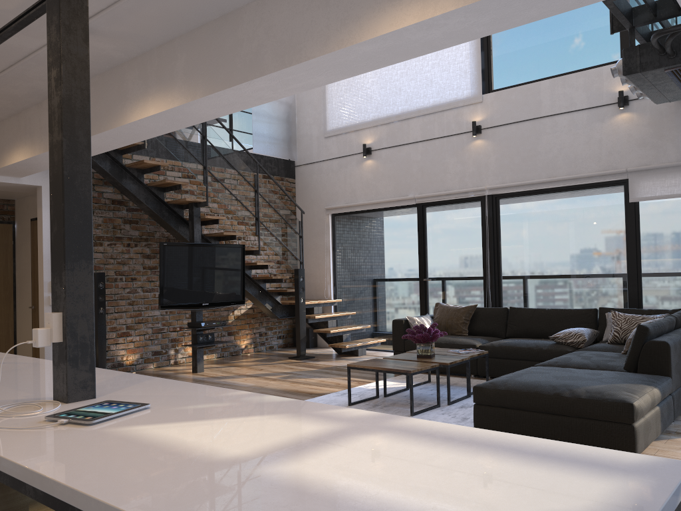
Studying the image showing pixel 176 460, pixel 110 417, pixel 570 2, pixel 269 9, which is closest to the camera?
pixel 176 460

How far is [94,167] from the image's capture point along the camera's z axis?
644 centimetres

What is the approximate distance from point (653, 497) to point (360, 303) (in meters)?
7.68

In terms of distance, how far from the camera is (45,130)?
199 inches

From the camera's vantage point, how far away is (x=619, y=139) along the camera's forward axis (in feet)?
20.8

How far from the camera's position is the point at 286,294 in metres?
8.27

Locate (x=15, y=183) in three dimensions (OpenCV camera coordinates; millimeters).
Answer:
(-3436, -852, 6237)

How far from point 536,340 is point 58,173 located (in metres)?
5.16

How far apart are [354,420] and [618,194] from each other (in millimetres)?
5797

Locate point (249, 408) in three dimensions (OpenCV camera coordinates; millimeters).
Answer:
(-272, 431, 1764)

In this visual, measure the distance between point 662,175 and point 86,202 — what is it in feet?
19.2

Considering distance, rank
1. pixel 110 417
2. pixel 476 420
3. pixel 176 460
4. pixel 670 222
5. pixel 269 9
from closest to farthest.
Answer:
pixel 176 460, pixel 110 417, pixel 269 9, pixel 476 420, pixel 670 222

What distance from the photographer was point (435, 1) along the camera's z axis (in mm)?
2582

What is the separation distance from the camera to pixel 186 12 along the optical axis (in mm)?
3469

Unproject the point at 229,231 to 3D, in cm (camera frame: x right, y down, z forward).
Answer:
(-158, -47, 837)

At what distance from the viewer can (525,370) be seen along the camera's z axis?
4277mm

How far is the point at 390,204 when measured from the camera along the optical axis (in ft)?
27.0

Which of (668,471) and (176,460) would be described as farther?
(176,460)

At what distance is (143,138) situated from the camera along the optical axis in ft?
15.3

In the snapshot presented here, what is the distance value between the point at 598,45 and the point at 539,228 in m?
2.11

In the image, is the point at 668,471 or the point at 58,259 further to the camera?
the point at 58,259

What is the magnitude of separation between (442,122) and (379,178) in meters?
1.20

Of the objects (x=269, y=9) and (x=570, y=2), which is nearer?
(x=570, y=2)
